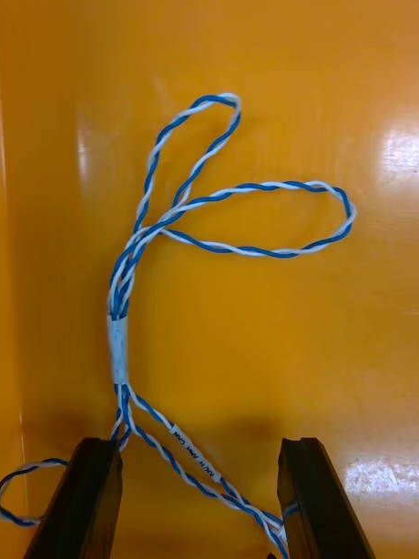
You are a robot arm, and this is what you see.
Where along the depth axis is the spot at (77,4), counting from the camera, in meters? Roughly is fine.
roughly 0.09 meters
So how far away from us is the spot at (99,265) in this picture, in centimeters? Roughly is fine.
roughly 11 centimeters
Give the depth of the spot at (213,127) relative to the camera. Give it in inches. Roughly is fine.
roughly 4 inches
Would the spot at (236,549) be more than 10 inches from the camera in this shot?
no
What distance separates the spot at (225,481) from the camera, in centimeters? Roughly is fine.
roughly 12 centimeters
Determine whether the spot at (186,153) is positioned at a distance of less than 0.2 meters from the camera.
yes
